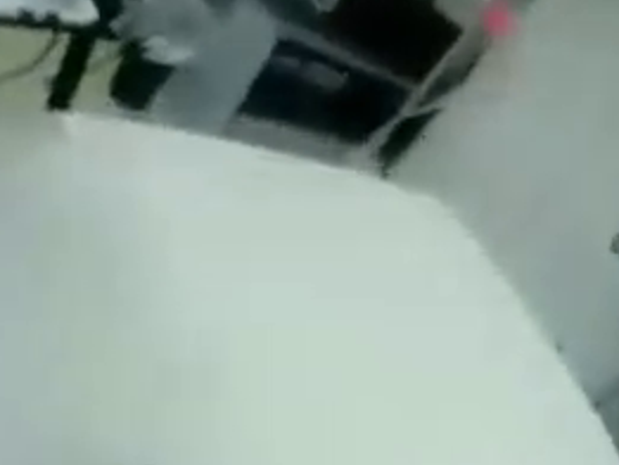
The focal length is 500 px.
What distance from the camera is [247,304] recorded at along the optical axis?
43.6cm

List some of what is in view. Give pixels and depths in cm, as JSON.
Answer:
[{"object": "worktop", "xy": [145, 311], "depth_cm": 35.8}]

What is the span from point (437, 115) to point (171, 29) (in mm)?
1663

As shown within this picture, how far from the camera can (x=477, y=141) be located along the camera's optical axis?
113.57 inches

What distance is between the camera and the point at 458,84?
294.5 cm

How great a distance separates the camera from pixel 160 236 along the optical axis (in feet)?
1.424

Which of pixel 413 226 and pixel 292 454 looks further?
pixel 413 226

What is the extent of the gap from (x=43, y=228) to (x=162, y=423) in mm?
182

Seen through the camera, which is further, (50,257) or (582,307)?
(582,307)

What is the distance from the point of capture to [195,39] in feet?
7.487

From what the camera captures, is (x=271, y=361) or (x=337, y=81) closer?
(x=271, y=361)

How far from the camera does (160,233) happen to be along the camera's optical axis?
43.8 centimetres

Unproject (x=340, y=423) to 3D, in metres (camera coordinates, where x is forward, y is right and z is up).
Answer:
(0.395, 0.029, -0.156)

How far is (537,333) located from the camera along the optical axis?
0.890m

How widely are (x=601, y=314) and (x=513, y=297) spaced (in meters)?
1.908

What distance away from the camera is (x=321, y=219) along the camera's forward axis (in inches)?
25.67

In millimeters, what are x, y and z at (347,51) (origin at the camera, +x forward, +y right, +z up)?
(2376, 209, 896)

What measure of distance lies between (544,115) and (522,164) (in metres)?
0.320
